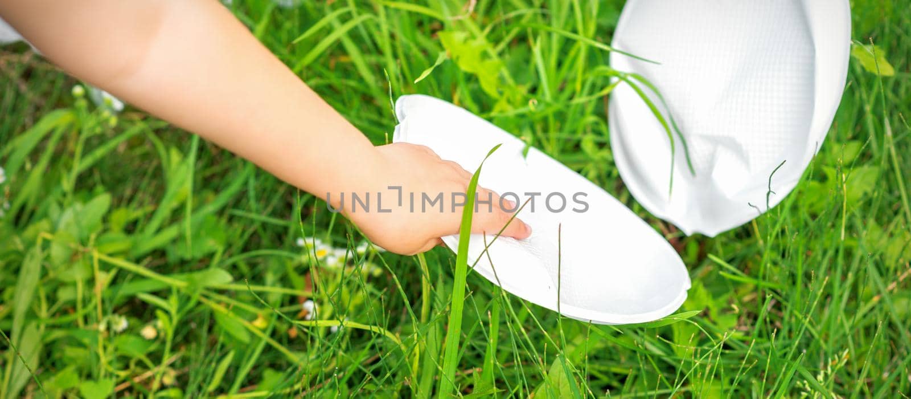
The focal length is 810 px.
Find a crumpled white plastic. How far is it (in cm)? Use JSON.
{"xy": [585, 245], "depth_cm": 43.6}
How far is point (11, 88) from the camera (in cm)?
59.6
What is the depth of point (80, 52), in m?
0.283
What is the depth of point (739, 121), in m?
0.483
